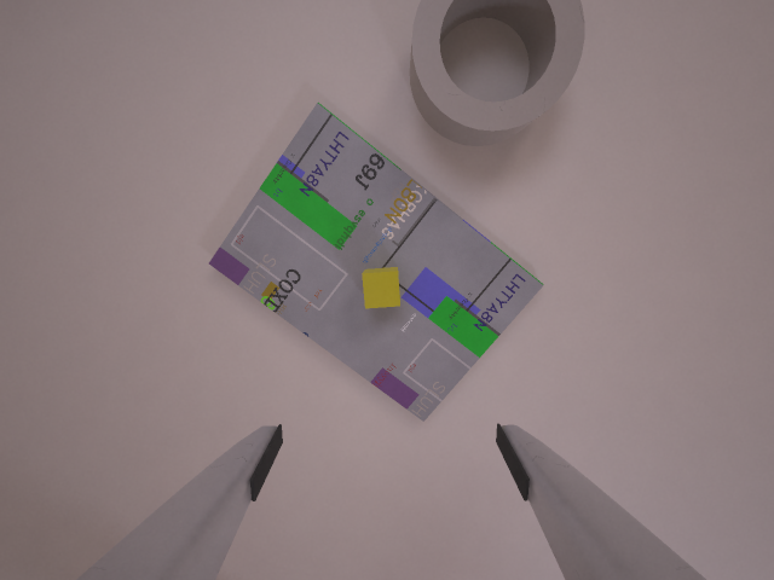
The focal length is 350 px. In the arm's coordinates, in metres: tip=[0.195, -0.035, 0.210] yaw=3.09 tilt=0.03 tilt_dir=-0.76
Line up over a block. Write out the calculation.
Block: at (381, 288)
Spot straight below the gripper: (394, 310)
Error right in the picture: about -0.009 m
Error up in the picture: about 0.025 m
Picture right, in the arm's axes = (cos(yaw), sin(yaw)) = (cos(3.09), sin(3.09)) = (-0.999, 0.052)
Picture up, in the arm's axes = (-sin(yaw), cos(yaw)) = (-0.052, -0.999)
Move = error right * picture right + error up * picture up = -0.009 * (-0.999, 0.052) + 0.025 * (-0.052, -0.999) = (0.008, -0.025) m
New position = tip + move = (0.195, -0.035) + (0.008, -0.025) = (0.203, -0.060) m
Distance to move = sqrt(0.008^2 + (-0.025)^2) = 0.026 m
Already lined up (within 0.02 m)? 0.026 >= 0.02, so no
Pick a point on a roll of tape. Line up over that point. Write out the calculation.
Roll of tape: at (546, 53)
Spot straight below the gripper: (394, 310)
Error right in the picture: about 0.106 m
Error up in the picture: about 0.191 m
Picture right, in the arm's axes = (cos(yaw), sin(yaw)) = (cos(3.09), sin(3.09)) = (-0.999, 0.052)
Picture up, in the arm's axes = (-sin(yaw), cos(yaw)) = (-0.052, -0.999)
Move = error right * picture right + error up * picture up = 0.106 * (-0.999, 0.052) + 0.191 * (-0.052, -0.999) = (-0.116, -0.185) m
New position = tip + move = (0.195, -0.035) + (-0.116, -0.185) = (0.079, -0.220) m
Distance to move = sqrt((-0.116)^2 + (-0.185)^2) = 0.218 m
Already lined up (within 0.02 m)? 0.218 >= 0.02, so no
